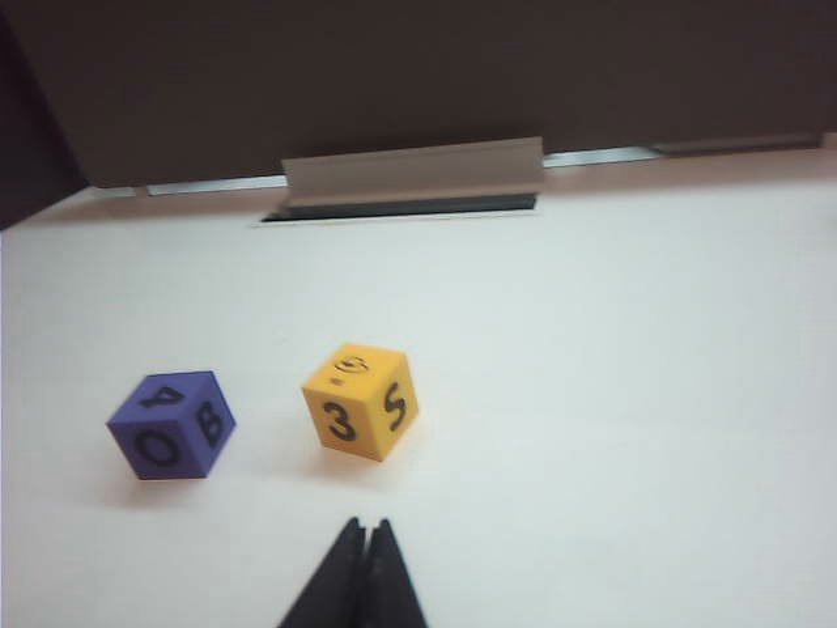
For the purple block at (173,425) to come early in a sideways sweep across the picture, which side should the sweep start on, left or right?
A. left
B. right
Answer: A
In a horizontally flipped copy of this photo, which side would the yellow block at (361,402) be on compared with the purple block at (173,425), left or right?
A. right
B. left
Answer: B
